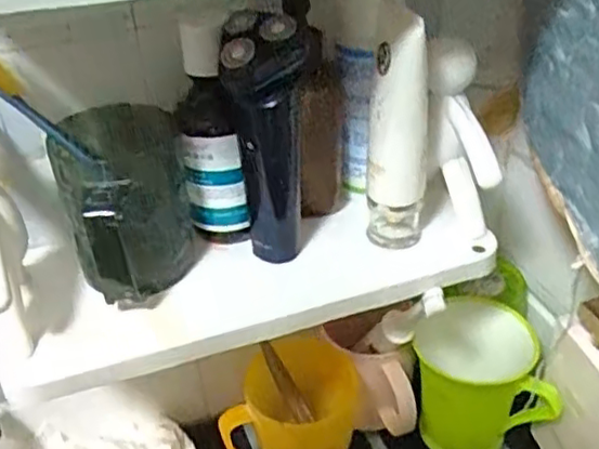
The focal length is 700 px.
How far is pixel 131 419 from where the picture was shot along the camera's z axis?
0.60 metres

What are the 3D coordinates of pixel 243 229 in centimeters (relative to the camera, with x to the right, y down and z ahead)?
(-3.8, 0.4, 47.3)

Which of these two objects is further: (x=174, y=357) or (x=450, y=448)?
(x=450, y=448)

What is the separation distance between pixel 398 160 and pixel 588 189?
0.379 ft

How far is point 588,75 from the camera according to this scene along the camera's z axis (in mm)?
403

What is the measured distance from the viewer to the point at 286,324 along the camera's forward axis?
428 millimetres

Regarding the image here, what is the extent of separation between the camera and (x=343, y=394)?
590 mm

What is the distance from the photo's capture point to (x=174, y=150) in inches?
17.46

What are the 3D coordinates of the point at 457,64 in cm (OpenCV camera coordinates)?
(10.1, -10.3, 45.2)

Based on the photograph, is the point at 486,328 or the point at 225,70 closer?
the point at 225,70

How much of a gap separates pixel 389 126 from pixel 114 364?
0.21 meters

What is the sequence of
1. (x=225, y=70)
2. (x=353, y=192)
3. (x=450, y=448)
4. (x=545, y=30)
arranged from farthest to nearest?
(x=450, y=448) > (x=353, y=192) > (x=545, y=30) > (x=225, y=70)

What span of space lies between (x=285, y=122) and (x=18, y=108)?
15.2 centimetres

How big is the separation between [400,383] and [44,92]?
1.154 feet

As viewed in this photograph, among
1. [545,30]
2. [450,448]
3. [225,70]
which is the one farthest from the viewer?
[450,448]

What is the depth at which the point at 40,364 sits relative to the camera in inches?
15.77

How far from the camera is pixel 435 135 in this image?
0.48 meters

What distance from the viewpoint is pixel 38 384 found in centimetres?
39.7

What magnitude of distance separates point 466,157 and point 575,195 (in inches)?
3.02

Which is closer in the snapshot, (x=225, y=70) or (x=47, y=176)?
(x=225, y=70)

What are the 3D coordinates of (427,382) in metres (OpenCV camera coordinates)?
(0.102, 0.126, 0.561)

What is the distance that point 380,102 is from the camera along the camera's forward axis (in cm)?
42.8
